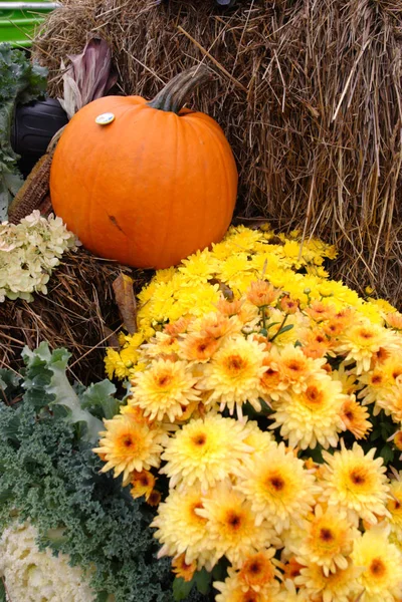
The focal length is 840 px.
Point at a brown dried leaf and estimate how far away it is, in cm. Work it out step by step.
Position in the image: (126, 301)
Edge pixels: (121, 273), (132, 333)
Apparent span = √((132 - 121)² + (333 - 273)²) = 61 px
Actual span ≈ 8.6 cm
Depth = focal length · actual span / apparent span = 840 · 8.6 / 61 = 118.4 cm
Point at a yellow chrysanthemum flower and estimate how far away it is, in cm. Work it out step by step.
Position in the image: (205, 450)
Edge pixels: (161, 472), (245, 429)
Apparent span = √((245 - 161)² + (472 - 429)²) = 94 px
Actual span ≈ 9.1 cm
Depth = focal length · actual span / apparent span = 840 · 9.1 / 94 = 81.3 cm
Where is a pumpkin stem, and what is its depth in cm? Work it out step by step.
Position in the image: (180, 89)
Edge pixels: (153, 107), (206, 67)
Apparent span = √((206 - 153)² + (107 - 67)²) = 66 px
Actual span ≈ 9.6 cm
Depth = focal length · actual span / apparent span = 840 · 9.6 / 66 = 122.2 cm
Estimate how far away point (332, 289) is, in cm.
113.1
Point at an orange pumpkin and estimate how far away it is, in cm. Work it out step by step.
Position in the image: (145, 177)
Edge pixels: (52, 197), (233, 159)
Apparent span = √((233 - 52)² + (197 - 159)²) = 185 px
Actual span ≈ 26.2 cm
Depth = focal length · actual span / apparent span = 840 · 26.2 / 185 = 119.0 cm
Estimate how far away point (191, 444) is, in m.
0.810
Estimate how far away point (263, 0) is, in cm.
116.0
